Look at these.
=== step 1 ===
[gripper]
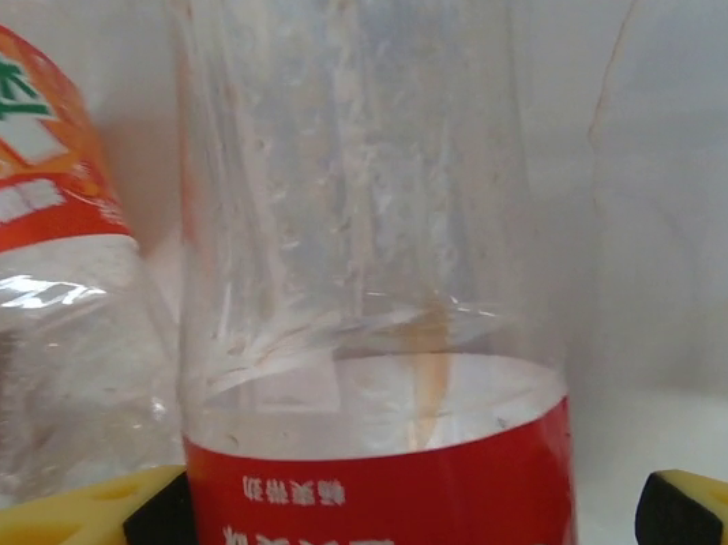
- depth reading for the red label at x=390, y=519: 0.062 metres.
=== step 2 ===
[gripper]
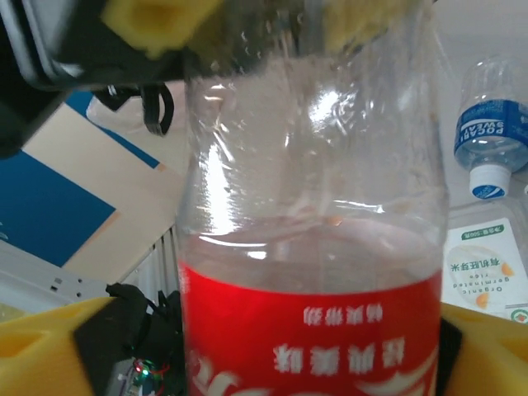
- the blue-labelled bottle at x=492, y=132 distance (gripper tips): 0.304 metres.
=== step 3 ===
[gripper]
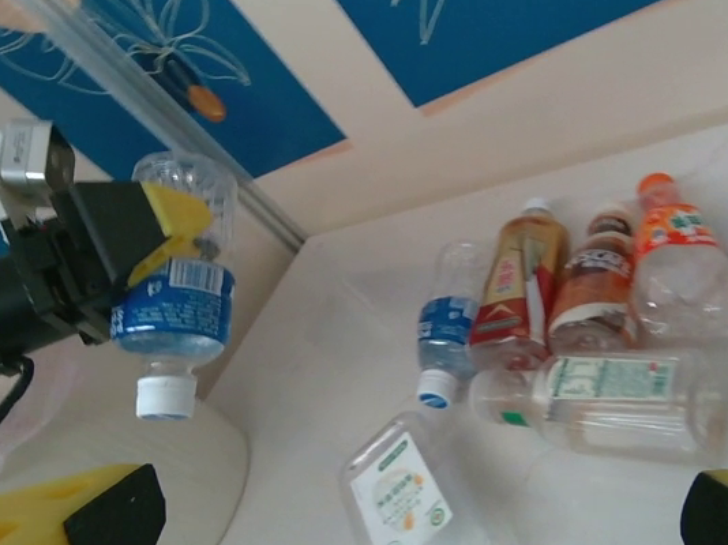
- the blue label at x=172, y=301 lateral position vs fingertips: 0.134 metres left.
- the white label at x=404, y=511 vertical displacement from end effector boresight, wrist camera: 0.215 metres down.
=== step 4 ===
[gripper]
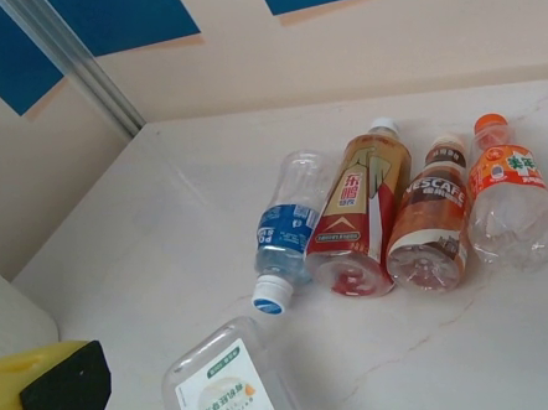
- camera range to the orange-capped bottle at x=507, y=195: 0.346 metres.
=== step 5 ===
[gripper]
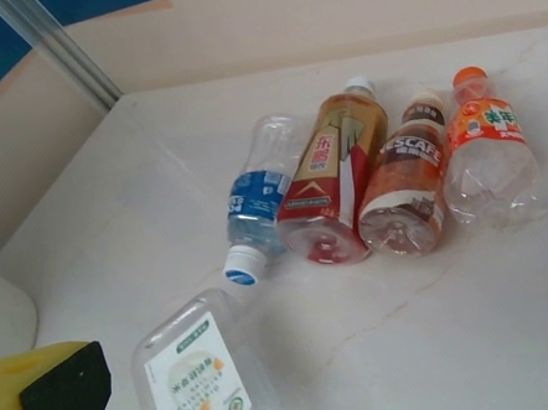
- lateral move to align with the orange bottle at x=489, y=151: 0.097 metres right.
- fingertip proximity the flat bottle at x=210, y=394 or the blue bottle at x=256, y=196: The flat bottle.
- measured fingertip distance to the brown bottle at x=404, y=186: 0.243 metres.
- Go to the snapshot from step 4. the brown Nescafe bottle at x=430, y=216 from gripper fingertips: 0.272 metres.
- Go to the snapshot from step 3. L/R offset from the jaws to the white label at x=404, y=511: 0.010 metres left.
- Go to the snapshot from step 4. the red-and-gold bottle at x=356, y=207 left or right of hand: Right.
